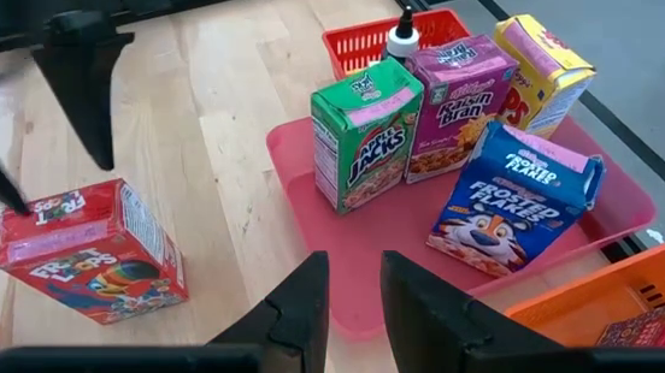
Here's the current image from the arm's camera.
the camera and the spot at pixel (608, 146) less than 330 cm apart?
yes

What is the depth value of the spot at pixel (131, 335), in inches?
12 in

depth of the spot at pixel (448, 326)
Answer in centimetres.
6 cm

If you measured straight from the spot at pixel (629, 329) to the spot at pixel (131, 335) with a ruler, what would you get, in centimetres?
37 cm

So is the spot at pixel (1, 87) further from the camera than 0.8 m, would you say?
no

